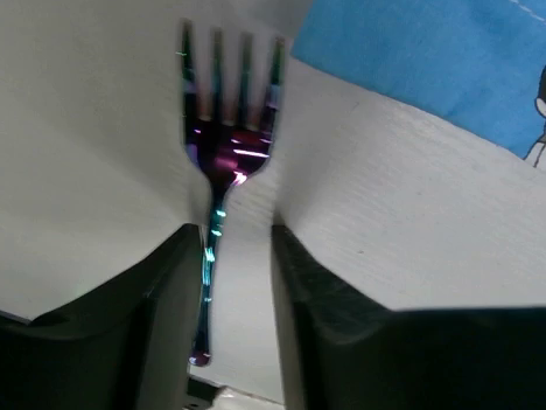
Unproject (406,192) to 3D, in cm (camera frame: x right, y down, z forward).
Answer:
(3.7, -0.4, 12.8)

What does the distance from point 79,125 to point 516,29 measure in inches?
4.17

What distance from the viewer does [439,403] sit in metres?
0.031

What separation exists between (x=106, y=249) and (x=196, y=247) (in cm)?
5.1

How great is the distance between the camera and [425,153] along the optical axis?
0.116 metres

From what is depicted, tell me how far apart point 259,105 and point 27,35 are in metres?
0.056

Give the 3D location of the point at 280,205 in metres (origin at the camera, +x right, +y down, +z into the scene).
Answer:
(0.002, 0.000, 0.139)

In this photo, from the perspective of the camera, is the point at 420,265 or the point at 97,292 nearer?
the point at 97,292

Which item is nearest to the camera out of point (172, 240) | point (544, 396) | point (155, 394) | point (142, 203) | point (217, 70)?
point (544, 396)

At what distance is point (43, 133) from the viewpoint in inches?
4.94

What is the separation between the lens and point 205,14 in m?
0.092

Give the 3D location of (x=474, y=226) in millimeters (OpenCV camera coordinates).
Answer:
(58, 6, 136)

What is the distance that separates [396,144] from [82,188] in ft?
0.317

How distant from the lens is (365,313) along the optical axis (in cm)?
7.7

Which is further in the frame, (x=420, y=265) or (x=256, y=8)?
(x=420, y=265)

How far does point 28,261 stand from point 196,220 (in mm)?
86

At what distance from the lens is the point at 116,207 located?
149 mm

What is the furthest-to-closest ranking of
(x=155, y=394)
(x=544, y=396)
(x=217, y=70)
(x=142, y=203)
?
(x=142, y=203), (x=217, y=70), (x=155, y=394), (x=544, y=396)

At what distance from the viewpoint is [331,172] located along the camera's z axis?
12.5 cm

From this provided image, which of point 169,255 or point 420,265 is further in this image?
point 420,265

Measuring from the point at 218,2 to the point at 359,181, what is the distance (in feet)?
0.200

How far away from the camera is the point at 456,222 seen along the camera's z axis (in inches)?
5.34

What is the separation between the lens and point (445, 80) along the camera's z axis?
0.098 m
